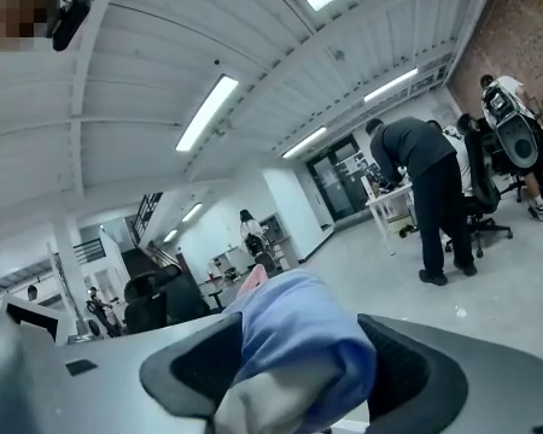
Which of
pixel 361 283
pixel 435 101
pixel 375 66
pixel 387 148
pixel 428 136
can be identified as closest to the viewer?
pixel 428 136

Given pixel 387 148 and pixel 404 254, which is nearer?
pixel 387 148

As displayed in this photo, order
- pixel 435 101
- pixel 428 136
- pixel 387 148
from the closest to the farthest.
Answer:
pixel 428 136
pixel 387 148
pixel 435 101

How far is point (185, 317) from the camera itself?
5.984 ft

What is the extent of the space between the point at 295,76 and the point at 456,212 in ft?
9.150

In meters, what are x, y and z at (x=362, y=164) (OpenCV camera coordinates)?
(2.513, -1.515, 4.643)

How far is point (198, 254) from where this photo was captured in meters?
6.028

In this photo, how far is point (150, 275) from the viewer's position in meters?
1.155

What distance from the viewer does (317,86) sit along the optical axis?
9.267 ft

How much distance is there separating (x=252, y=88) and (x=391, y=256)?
2.994 meters

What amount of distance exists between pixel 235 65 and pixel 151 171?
238.4cm

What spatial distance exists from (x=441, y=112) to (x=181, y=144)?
19.164ft

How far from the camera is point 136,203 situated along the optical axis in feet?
20.537

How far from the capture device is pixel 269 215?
13.913ft

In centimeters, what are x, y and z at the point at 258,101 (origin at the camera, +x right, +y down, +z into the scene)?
(-21.8, -166.7, 244.6)

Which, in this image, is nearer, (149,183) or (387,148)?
(387,148)

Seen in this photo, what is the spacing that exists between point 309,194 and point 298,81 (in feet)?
10.721

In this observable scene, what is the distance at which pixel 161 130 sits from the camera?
234.9 cm

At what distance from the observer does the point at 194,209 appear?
535.3cm

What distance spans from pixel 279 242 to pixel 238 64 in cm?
312.4

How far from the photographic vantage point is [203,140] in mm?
3088

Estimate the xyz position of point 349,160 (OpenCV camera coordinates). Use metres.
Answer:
(2.191, -1.645, 4.836)

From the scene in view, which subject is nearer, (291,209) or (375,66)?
(375,66)
